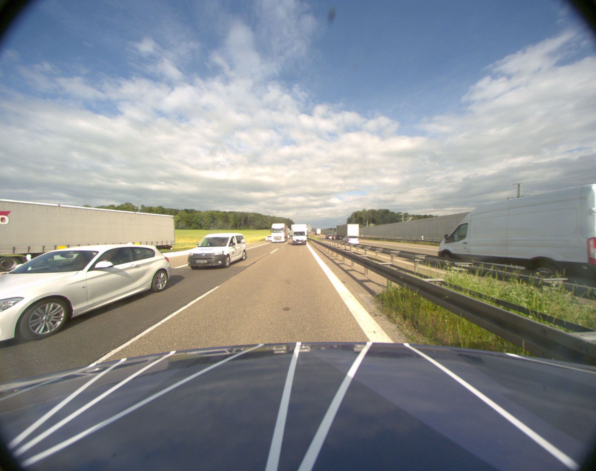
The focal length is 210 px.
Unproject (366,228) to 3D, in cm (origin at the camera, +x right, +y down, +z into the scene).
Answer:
(2296, -336, 7169)

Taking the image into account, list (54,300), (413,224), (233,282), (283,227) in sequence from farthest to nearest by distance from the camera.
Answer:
(413,224) → (283,227) → (233,282) → (54,300)

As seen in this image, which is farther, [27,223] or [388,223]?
[388,223]

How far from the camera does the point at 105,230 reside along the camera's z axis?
16.5m

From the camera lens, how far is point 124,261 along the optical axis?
5817mm

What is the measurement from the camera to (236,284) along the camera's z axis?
7.27 m

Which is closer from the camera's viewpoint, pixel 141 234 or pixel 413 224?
pixel 141 234

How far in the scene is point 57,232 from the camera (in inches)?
548

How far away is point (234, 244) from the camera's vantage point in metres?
11.8

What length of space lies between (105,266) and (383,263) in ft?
36.8

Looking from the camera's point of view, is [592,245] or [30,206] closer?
[592,245]

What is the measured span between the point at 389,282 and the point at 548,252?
4.77 meters

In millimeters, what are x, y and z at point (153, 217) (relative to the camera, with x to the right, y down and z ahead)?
(-14280, -1953, 20538)

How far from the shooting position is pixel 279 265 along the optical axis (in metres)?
11.3

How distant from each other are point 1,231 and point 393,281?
20019mm

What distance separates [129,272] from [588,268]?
10.7 metres

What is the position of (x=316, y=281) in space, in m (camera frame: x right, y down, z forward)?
(0.61, 1.54, 7.35)

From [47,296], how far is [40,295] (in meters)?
0.08

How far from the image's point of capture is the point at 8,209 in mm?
11941

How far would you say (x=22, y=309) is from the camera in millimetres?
3066

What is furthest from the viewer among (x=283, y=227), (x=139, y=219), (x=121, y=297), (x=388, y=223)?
(x=388, y=223)

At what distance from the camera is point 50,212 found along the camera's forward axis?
13626 millimetres

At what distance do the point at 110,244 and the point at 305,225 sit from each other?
72.5ft
